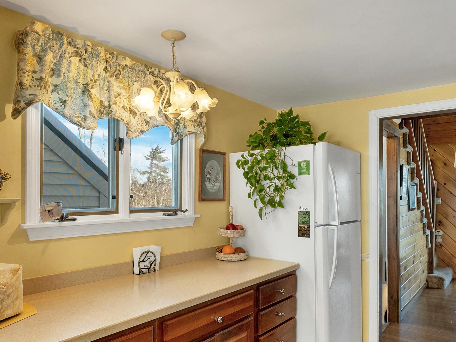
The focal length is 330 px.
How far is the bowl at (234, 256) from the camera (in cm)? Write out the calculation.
Edge pixels: (215, 256), (248, 256)
Physical size ≈ 25.2 cm
Apparent size = 248 − 215 = 33 px
Distance from the camera = focal length × physical size / apparent size = 330 × 25.2 / 33 = 252.0 cm
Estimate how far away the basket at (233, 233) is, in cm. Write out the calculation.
Edge pixels: (218, 233), (245, 234)
Physical size ≈ 21.0 cm
Apparent size = √((245 − 218)² + (234 − 233)²) = 27 px
Distance from the camera = focal length × physical size / apparent size = 330 × 21.0 / 27 = 256.7 cm
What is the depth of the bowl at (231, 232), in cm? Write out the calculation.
Edge pixels: (218, 233), (245, 234)
Physical size ≈ 21.0 cm
Apparent size = √((245 − 218)² + (234 − 233)²) = 27 px
Distance from the camera = focal length × physical size / apparent size = 330 × 21.0 / 27 = 256.7 cm
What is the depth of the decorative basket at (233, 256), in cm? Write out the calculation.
Edge pixels: (215, 256), (248, 256)
Physical size ≈ 25.1 cm
Apparent size = 248 − 215 = 33 px
Distance from the camera = focal length × physical size / apparent size = 330 × 25.1 / 33 = 251.0 cm
